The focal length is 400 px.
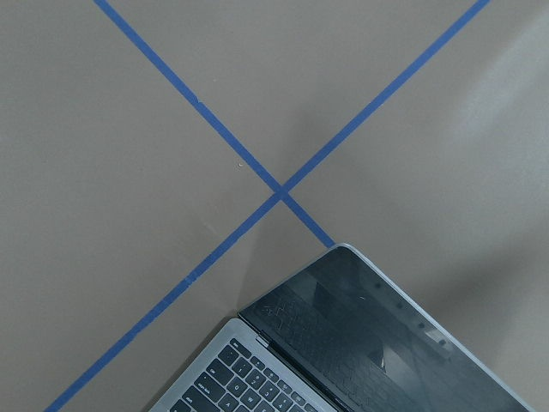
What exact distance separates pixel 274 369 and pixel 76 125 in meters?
0.337

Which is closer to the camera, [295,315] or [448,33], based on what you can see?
[295,315]

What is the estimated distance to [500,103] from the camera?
17.56 inches

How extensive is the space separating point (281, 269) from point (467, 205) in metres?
0.218

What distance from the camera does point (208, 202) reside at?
17.03 inches

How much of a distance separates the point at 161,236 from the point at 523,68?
0.446 m

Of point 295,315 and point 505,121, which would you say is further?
point 505,121

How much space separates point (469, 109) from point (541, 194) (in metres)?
0.126

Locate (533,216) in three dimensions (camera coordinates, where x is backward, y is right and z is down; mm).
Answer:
(-445, 290, 10)

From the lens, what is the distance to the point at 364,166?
440 mm

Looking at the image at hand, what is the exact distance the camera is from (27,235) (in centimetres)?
42.4

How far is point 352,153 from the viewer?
439 millimetres

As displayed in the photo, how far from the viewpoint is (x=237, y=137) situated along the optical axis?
17.13 inches

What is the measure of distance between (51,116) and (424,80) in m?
0.409

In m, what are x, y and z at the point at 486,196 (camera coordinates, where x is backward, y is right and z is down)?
(-0.444, 0.237, -0.012)

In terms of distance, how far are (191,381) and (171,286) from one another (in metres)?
0.102

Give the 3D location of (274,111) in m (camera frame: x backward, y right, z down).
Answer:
(-0.437, 0.000, -0.106)

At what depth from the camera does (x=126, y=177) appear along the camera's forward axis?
430 mm

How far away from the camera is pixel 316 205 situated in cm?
43.7

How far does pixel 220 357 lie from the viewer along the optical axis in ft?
1.384
